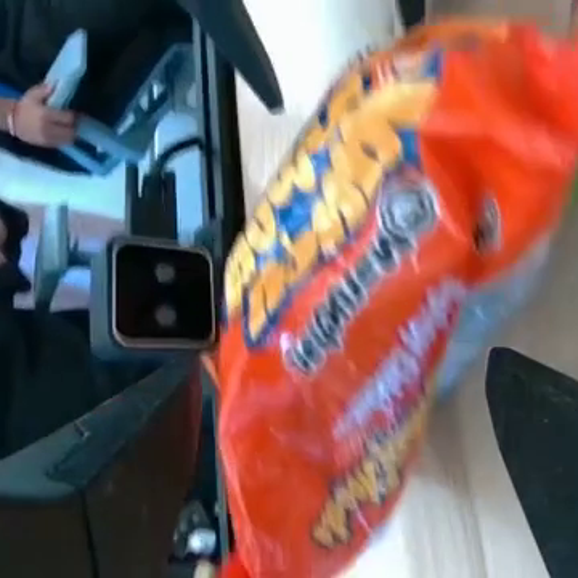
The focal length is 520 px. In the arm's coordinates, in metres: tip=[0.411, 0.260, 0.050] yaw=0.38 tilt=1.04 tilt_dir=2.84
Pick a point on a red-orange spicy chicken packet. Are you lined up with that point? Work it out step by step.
Red-orange spicy chicken packet: at (386, 257)
Where the gripper would land if lowered vertically: (341, 378)
Error right in the image ≈ 0.016 m
Error up in the image ≈ 0.022 m
Image right, in the arm's axes = (cos(yaw), sin(yaw)) = (cos(0.38), sin(0.38)) = (0.929, 0.371)
Image up, in the arm's axes = (-sin(yaw), cos(yaw)) = (-0.371, 0.929)
Move = error right × image right + error up × image up = 0.016 × (0.929, 0.371) + 0.022 × (-0.371, 0.929) = (0.007, 0.026) m
Goal = tip + move = (0.411, 0.260) + (0.007, 0.026) = (0.418, 0.286) m
Length of the move = √(0.007² + 0.026²) = 0.027 m
Lined up (within 0.02 m)? 0.027 ≥ 0.02, so no
